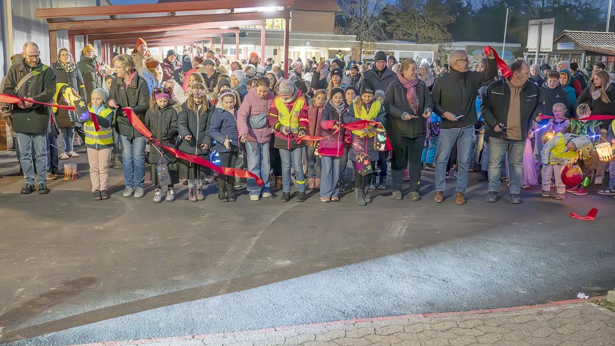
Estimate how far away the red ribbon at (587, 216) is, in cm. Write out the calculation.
Edge pixels: (569, 216), (598, 210)
Physical size ≈ 39.9 cm
Size in the image = √((598 − 569)² + (216 − 210)²) = 30 px
Focal length ≈ 620 px
Depth = focal length × physical size ÷ size in the image = 620 × 39.9 ÷ 30 = 824.6 cm
